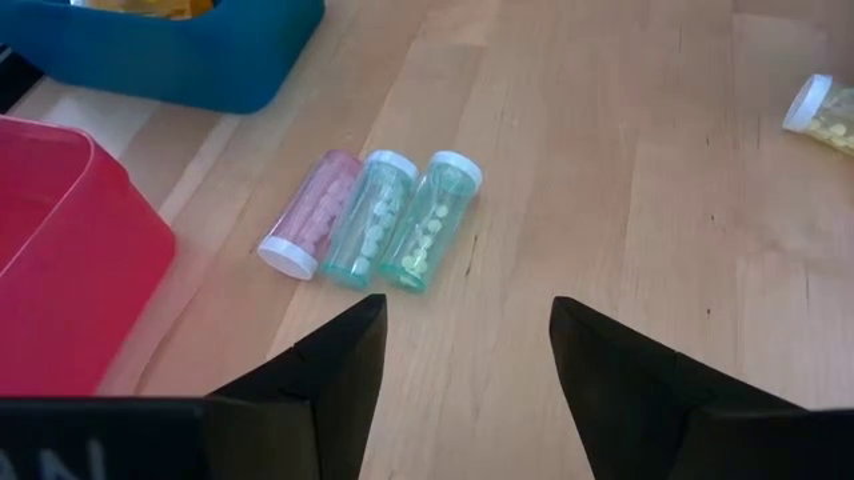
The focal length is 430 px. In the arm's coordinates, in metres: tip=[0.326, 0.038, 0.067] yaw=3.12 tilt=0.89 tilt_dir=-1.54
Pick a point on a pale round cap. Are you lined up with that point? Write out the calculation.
Pale round cap: pixel (817, 87)
Going straight down, the gripper lands at: (469, 390)
Offset right in the image ≈ 0.173 m
Offset up in the image ≈ 0.131 m
Image right, in the arm's axes = (cos(yaw), sin(yaw)) = (cos(3.12), sin(3.12)) = (-1.000, 0.022)
Image up, in the arm's axes = (-sin(yaw), cos(yaw)) = (-0.022, -1.000)
Move = offset right × image right + offset up × image up = 0.173 × (-1.000, 0.022) + 0.131 × (-0.022, -1.000) = (-0.176, -0.127) m
Goal = tip + move = (0.326, 0.038) + (-0.176, -0.127) = (0.150, -0.089) m
Length of the move = √((-0.176)² + (-0.127)²) = 0.217 m
Lined up (within 0.02 m)? 0.217 ≥ 0.02, so no
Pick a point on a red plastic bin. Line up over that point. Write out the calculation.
Red plastic bin: pixel (87, 240)
Going straight down, the gripper lands at: (469, 390)
Offset right in the image ≈ -0.145 m
Offset up in the image ≈ 0.047 m
Image right, in the arm's axes = (cos(yaw), sin(yaw)) = (cos(3.12), sin(3.12)) = (-1.000, 0.022)
Image up, in the arm's axes = (-sin(yaw), cos(yaw)) = (-0.022, -1.000)
Move = offset right × image right + offset up × image up = -0.145 × (-1.000, 0.022) + 0.047 × (-0.022, -1.000) = (0.144, -0.050) m
Goal = tip + move = (0.326, 0.038) + (0.144, -0.050) = (0.470, -0.012) m
Length of the move = √(0.144² + (-0.050)²) = 0.152 m
Lined up before the move (within 0.02 m)? 0.152 ≥ 0.02, so no
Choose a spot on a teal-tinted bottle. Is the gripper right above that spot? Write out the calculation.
Teal-tinted bottle: pixel (449, 186)
Going straight down, the gripper lands at: (469, 390)
Offset right in the image ≈ -0.005 m
Offset up in the image ≈ 0.086 m
Image right, in the arm's axes = (cos(yaw), sin(yaw)) = (cos(3.12), sin(3.12)) = (-1.000, 0.022)
Image up, in the arm's axes = (-sin(yaw), cos(yaw)) = (-0.022, -1.000)
Move = offset right × image right + offset up × image up = -0.005 × (-1.000, 0.022) + 0.086 × (-0.022, -1.000) = (0.003, -0.086) m
Goal = tip + move = (0.326, 0.038) + (0.003, -0.086) = (0.329, -0.048) m
Length of the move = √(0.003² + (-0.086)²) = 0.086 m
Lined up (within 0.02 m)? 0.086 ≥ 0.02, so no
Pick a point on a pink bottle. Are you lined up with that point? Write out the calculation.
Pink bottle: pixel (291, 248)
Going straight down, the gripper lands at: (469, 390)
Offset right in the image ≈ -0.074 m
Offset up in the image ≈ 0.055 m
Image right, in the arm's axes = (cos(yaw), sin(yaw)) = (cos(3.12), sin(3.12)) = (-1.000, 0.022)
Image up, in the arm's axes = (-sin(yaw), cos(yaw)) = (-0.022, -1.000)
Move = offset right × image right + offset up × image up = -0.074 × (-1.000, 0.022) + 0.055 × (-0.022, -1.000) = (0.073, -0.057) m
Goal = tip + move = (0.326, 0.038) + (0.073, -0.057) = (0.399, -0.019) m
Length of the move = √(0.073² + (-0.057)²) = 0.093 m
Lined up (within 0.02 m)? 0.093 ≥ 0.02, so no
